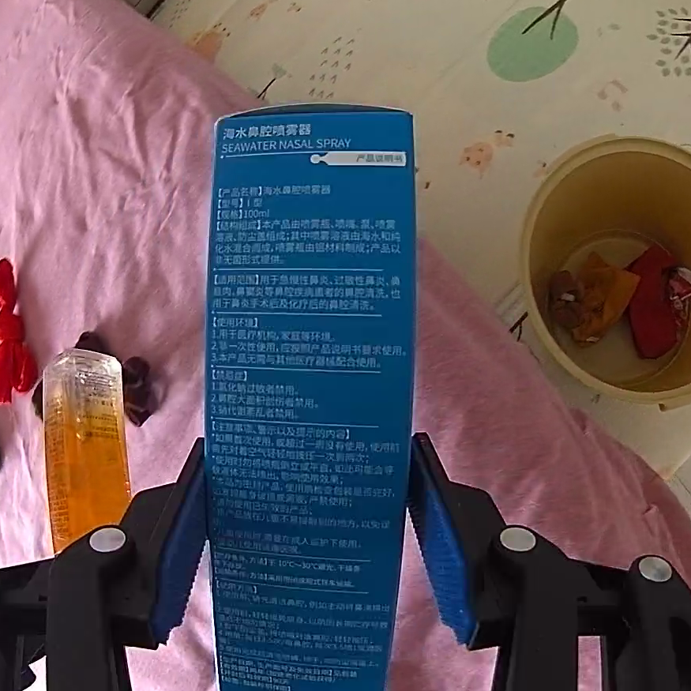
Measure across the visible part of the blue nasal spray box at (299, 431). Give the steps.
True size ≈ 4.5 cm
Edges: (205, 430), (412, 434)
Apparent size = √((412 - 205)² + (434 - 430)²) = 207 px
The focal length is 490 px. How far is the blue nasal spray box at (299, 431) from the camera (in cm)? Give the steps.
Distance from the camera = focal length × true size / apparent size = 490 × 4.5 / 207 = 10.7 cm
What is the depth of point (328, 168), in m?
0.100
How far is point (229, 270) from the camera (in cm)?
10.4
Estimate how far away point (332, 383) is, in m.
0.100
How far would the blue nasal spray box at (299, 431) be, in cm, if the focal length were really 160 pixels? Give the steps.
Distance from the camera = focal length × true size / apparent size = 160 × 4.5 / 207 = 3.5 cm
